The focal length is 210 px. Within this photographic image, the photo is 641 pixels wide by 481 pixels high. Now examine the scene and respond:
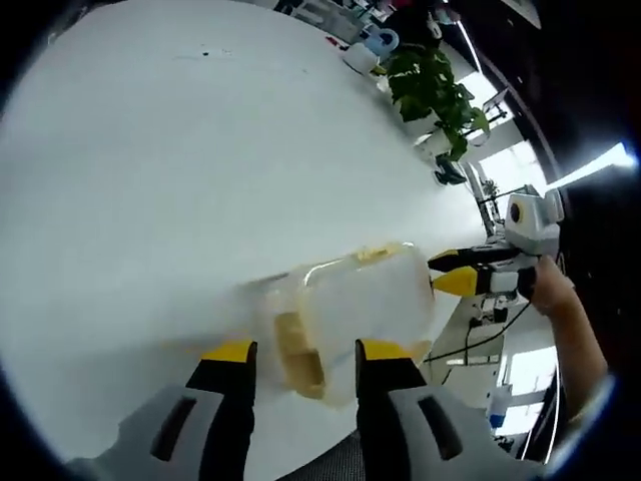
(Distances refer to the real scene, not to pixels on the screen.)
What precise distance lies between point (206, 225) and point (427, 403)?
0.620 ft

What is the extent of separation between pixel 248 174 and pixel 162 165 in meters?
0.091

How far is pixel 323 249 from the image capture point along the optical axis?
235 millimetres

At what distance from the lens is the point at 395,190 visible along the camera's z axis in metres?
0.380

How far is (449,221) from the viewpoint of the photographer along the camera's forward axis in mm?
571

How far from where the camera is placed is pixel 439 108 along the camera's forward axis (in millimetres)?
416

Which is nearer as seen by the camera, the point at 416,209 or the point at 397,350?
the point at 397,350

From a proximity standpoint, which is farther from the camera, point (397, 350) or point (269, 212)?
point (269, 212)

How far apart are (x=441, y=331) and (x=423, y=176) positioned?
1.333 ft

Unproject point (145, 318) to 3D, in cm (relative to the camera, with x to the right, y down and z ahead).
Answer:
(-12.8, 5.7, 11.5)

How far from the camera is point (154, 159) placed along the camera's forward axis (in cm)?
14.6

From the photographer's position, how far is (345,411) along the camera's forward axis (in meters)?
0.191

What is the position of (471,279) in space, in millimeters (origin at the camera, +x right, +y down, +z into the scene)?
(157, 37, 168)

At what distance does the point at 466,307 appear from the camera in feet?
8.965

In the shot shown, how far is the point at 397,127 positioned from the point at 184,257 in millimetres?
623

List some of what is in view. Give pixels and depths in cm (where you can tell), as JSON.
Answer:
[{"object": "white worktop", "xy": [150, 170], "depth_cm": 14.2}, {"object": "white cup", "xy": [359, 56]}, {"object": "yellow latch", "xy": [298, 356]}]

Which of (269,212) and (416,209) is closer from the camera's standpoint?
(269,212)

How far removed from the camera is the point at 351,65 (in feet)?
1.721
